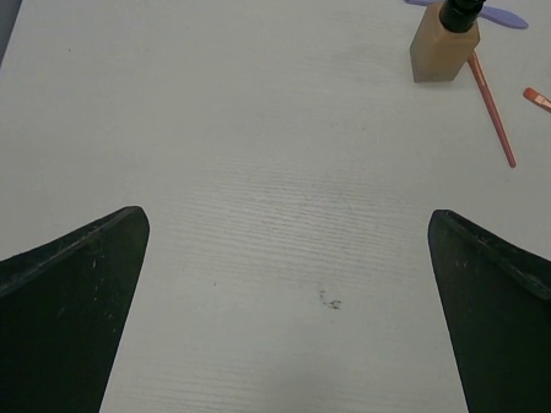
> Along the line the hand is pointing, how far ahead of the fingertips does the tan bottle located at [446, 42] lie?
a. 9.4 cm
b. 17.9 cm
b. 17.9 cm
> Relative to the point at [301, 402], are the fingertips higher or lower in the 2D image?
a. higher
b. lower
a. higher
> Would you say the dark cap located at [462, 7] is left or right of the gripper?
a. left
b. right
b. right
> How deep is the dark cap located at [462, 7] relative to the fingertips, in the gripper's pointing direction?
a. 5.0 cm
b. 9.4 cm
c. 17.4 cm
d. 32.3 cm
c. 17.4 cm
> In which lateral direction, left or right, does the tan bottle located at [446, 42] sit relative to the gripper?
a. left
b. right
b. right
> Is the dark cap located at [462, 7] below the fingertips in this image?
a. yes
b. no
b. no
